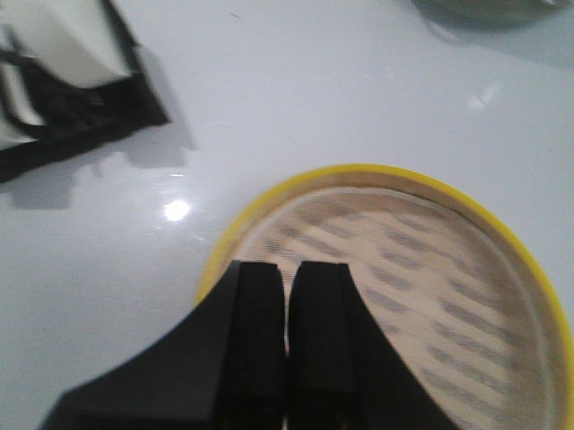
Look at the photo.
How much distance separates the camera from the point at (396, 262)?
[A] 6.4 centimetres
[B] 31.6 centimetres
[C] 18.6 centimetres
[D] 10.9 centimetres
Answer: [B]
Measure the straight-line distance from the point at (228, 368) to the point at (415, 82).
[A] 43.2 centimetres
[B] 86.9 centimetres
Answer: [A]
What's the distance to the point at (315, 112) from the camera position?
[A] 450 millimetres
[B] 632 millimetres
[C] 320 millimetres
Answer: [A]
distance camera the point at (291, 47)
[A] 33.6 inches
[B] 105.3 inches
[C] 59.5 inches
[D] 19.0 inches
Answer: [D]
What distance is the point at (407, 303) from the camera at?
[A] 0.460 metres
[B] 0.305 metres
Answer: [B]
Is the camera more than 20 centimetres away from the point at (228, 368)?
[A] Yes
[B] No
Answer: [B]
